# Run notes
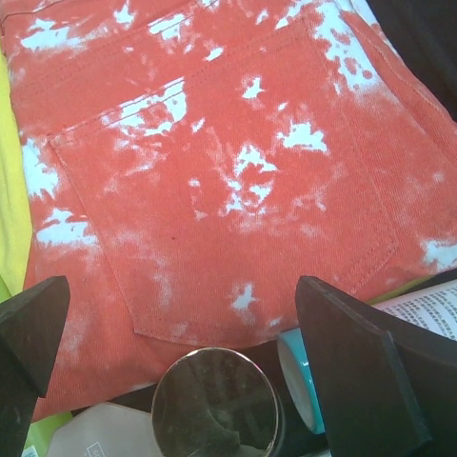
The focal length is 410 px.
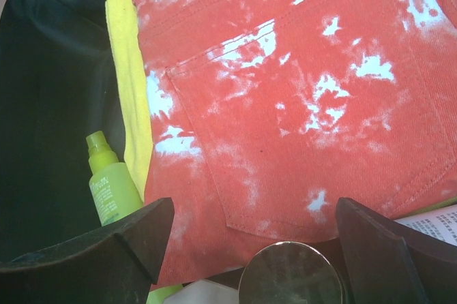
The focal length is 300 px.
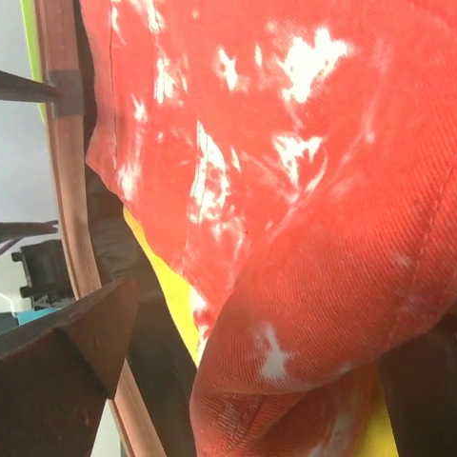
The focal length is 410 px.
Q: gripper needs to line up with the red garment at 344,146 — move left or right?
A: right
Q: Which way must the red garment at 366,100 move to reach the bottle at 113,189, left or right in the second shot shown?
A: left
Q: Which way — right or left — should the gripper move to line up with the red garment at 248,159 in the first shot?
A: right
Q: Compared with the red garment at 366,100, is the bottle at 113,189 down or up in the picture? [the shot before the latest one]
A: down
